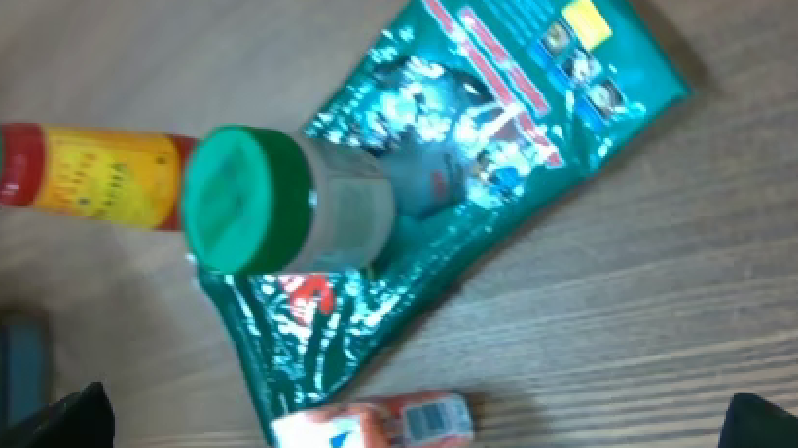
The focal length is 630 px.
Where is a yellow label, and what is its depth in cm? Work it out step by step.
Location: (113, 170)
Edges: (103, 218), (116, 131)
Size in pixels = sqrt((116 - 103)^2 + (218 - 131)^2) = 88 px
Physical size: about 4.9 cm
Depth = focal length * physical size / size in pixels = 630 * 4.9 / 88 = 35.1 cm
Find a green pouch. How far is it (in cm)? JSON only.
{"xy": [514, 76], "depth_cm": 27.6}
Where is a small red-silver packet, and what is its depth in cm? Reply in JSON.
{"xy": [351, 443], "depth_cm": 24.4}
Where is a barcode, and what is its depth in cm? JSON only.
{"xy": [429, 415], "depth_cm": 27.0}
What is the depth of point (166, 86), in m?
0.477
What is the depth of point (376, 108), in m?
0.328
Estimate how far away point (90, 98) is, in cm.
54.9
